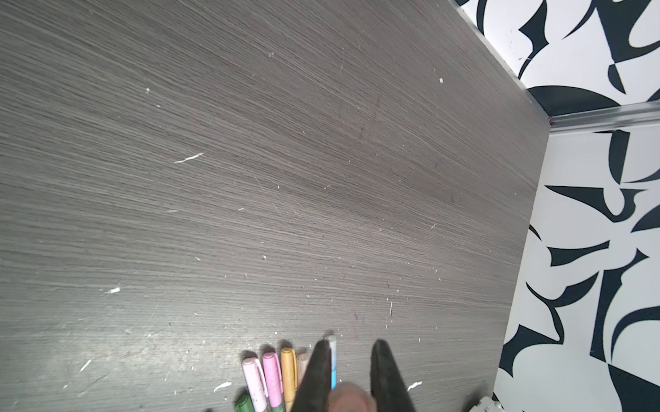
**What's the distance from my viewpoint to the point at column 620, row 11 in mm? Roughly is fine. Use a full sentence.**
From where the picture was taken, the point at column 620, row 11 is about 361 millimeters away.

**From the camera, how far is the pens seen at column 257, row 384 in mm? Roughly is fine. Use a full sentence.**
The depth at the pens seen at column 257, row 384 is 282 millimeters.

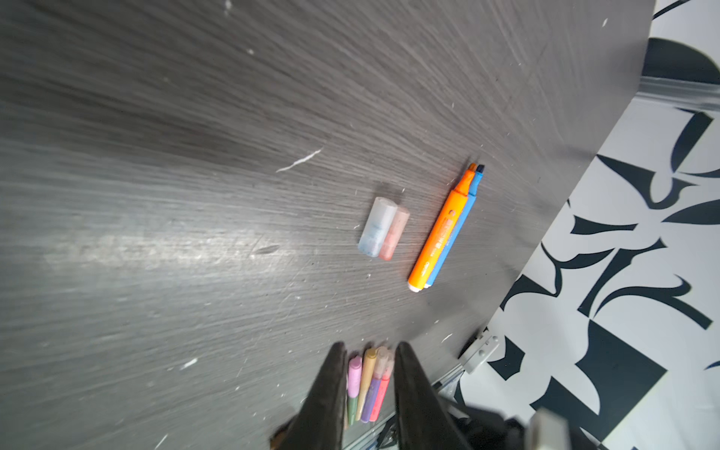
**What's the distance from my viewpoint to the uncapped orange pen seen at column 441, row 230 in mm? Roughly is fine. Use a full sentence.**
From where the picture was taken, the uncapped orange pen seen at column 441, row 230 is about 226 millimeters away.

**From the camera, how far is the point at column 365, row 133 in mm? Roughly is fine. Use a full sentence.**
The depth at the point at column 365, row 133 is 137 millimeters.

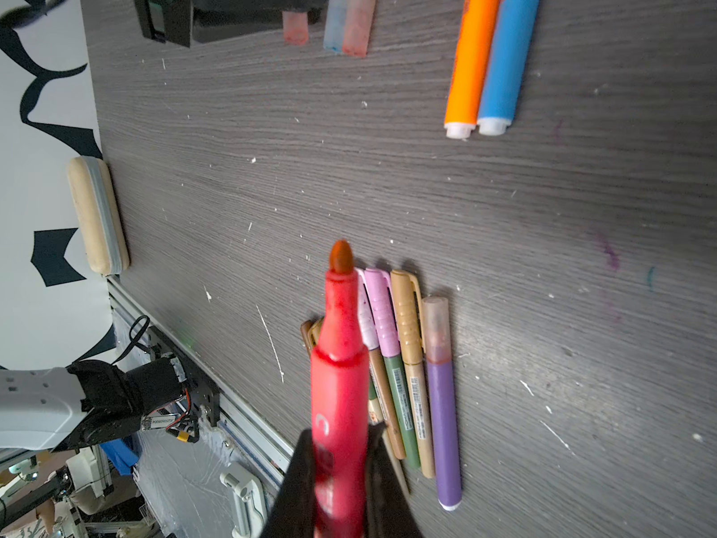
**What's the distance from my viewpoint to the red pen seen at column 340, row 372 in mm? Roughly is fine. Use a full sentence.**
From where the picture was taken, the red pen seen at column 340, row 372 is about 69 millimeters away.

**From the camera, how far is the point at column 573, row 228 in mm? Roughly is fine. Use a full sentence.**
The depth at the point at column 573, row 228 is 146 millimeters.

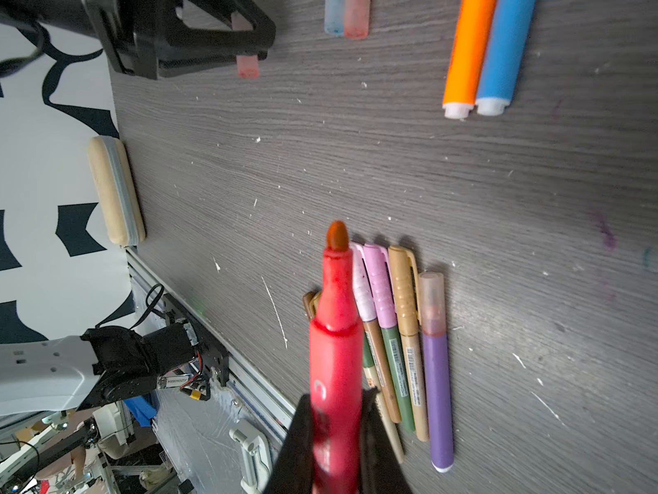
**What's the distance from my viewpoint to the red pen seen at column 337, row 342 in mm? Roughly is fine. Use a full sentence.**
From where the picture was taken, the red pen seen at column 337, row 342 is about 69 millimeters away.

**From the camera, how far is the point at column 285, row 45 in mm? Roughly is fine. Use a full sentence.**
The depth at the point at column 285, row 45 is 219 millimeters.

